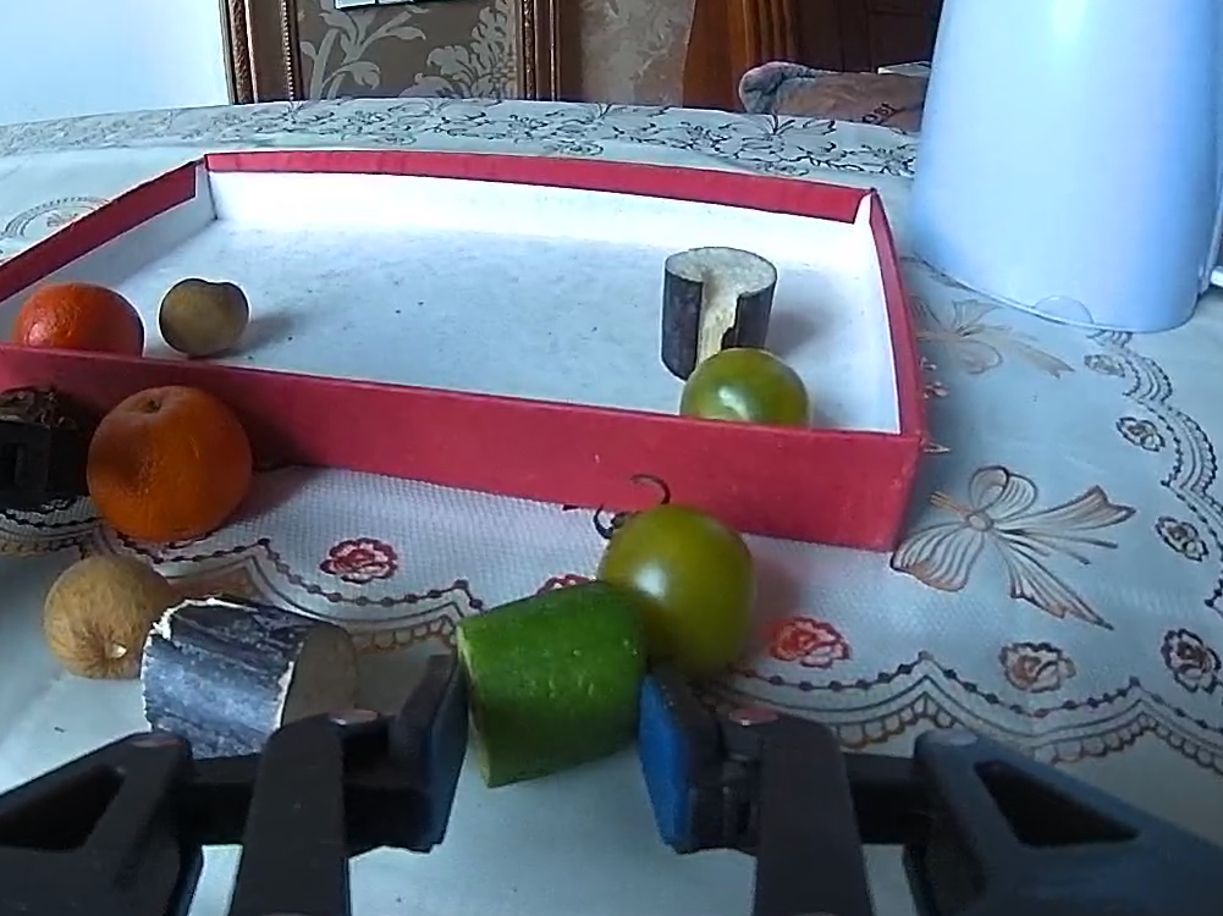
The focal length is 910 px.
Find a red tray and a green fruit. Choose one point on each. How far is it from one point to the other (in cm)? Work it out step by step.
Red tray: pixel (438, 302), depth ≈ 33.1 cm
Green fruit: pixel (688, 567), depth ≈ 16.8 cm
Gap in the image plane ≈ 10.2 cm
Depth gap = 33.1 − 16.8 = 16.3 cm
Straight-line distance = √(gap in the image plane² + depth gap²) = √(10.2² + 16.3²) = 19.2 cm
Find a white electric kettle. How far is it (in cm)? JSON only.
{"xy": [1081, 159], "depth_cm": 30.6}
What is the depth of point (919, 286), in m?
0.348
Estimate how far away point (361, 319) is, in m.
0.323
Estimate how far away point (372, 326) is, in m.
0.318
